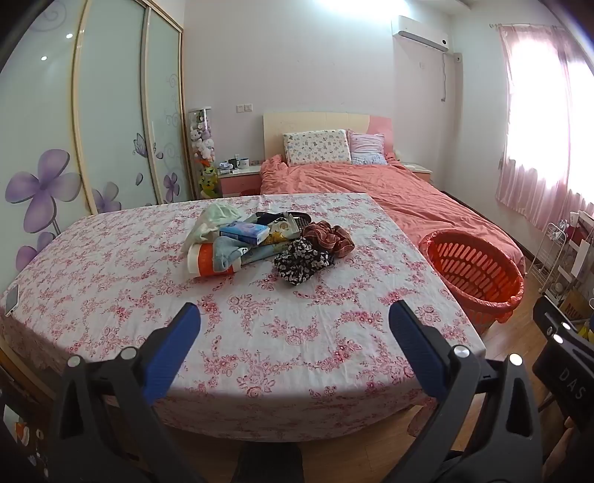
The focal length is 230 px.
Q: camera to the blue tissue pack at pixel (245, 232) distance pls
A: Approximately 363mm
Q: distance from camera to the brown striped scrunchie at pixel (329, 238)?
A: Approximately 384mm
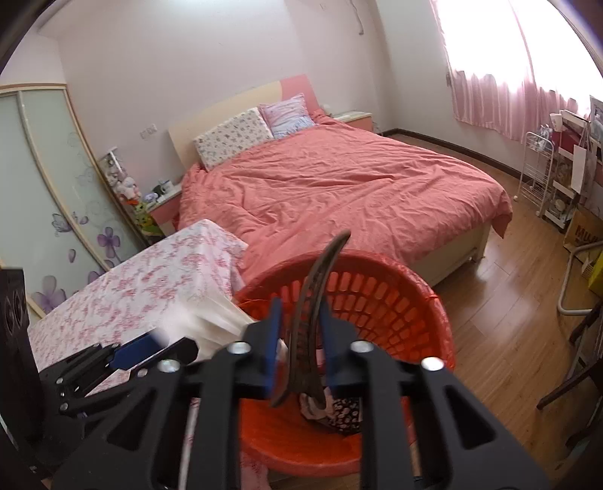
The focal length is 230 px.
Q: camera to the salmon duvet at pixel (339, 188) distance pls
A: Approximately 956mm
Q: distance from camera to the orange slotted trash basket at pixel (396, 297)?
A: Approximately 276mm
